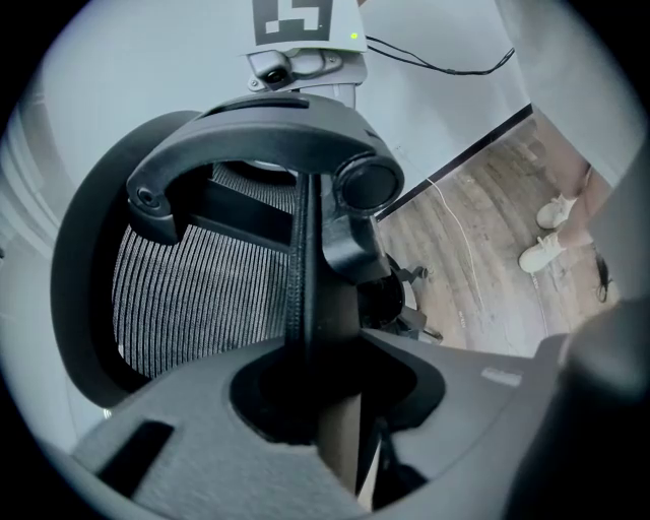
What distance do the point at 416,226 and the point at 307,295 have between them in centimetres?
108.7

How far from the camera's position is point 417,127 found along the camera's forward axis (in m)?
0.569

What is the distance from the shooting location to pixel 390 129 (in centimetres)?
59.0

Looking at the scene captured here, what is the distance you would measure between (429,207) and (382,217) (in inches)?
15.01

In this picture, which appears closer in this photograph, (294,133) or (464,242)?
(294,133)

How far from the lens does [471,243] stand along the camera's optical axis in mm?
645

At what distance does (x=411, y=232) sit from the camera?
0.971m

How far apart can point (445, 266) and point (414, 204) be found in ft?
1.589

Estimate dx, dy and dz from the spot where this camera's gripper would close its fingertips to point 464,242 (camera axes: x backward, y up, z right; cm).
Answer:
(-56.9, 14.3, 74.0)

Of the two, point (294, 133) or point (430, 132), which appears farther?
point (430, 132)

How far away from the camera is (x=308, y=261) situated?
7.8cm

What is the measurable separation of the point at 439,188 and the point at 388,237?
1.635ft

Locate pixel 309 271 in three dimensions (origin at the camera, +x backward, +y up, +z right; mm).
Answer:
(-77, -7, -10)

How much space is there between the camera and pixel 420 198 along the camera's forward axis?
0.939 metres

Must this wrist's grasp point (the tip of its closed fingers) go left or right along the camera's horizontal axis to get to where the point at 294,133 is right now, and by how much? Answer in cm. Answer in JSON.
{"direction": "left", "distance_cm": 2.1}

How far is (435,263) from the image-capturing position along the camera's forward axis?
2.653ft

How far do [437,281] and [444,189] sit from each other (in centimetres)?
59.1

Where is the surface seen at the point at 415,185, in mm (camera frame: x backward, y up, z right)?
(-893, 492, 587)

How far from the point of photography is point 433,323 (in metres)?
0.745

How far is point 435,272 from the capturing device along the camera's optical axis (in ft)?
2.618

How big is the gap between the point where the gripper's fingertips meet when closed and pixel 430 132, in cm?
100.5

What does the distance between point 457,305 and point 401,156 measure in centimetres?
86.7

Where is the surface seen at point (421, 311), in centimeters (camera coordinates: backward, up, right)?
(-81.7, -31.9, 56.5)
